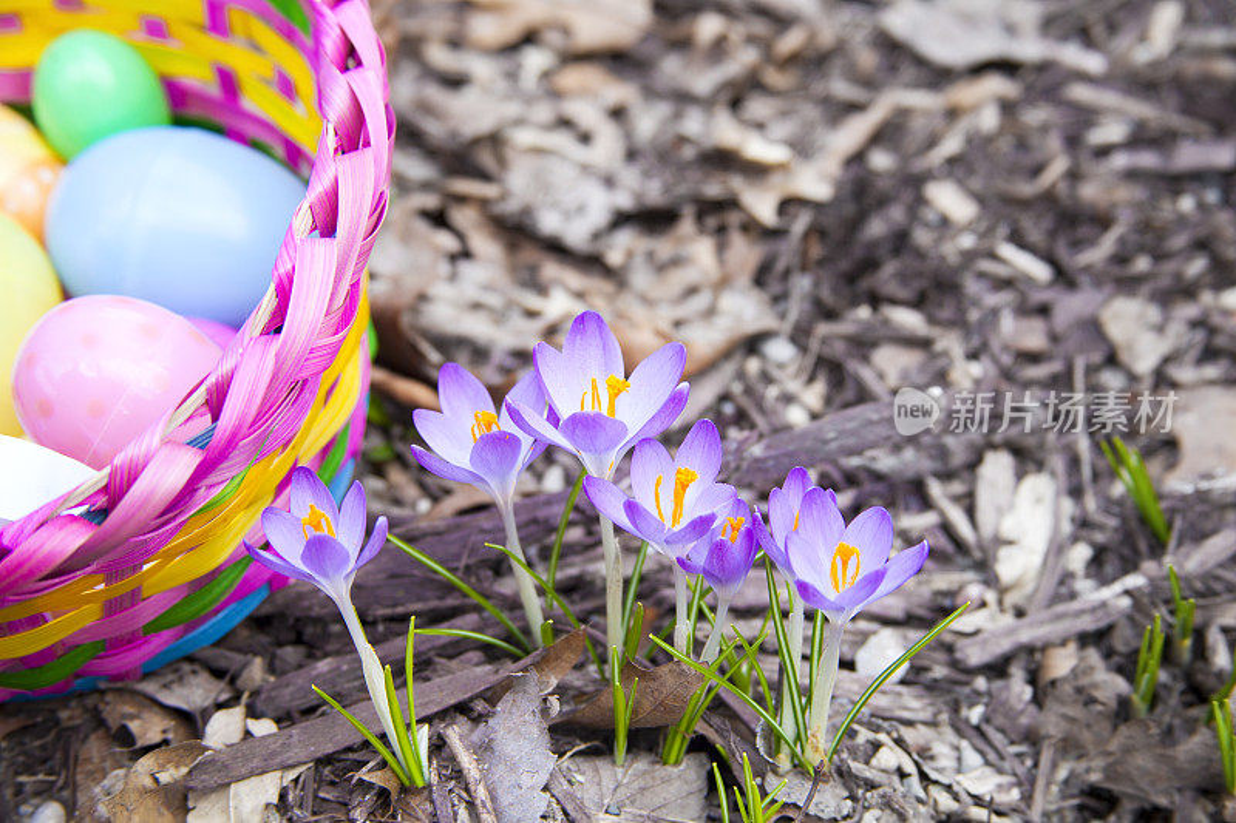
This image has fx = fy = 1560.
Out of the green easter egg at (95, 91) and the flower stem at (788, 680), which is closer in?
The flower stem is closer to the camera.
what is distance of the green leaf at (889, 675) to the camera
Roughly 36.2 centimeters from the viewpoint.
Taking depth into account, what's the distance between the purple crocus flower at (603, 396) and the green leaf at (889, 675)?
9.3 centimeters or so.
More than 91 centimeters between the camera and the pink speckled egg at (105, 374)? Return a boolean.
false
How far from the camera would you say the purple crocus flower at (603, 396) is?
I'd say 36.6 centimeters.
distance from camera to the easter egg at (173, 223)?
I'd say 44.2 centimeters.
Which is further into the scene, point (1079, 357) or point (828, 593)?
point (1079, 357)
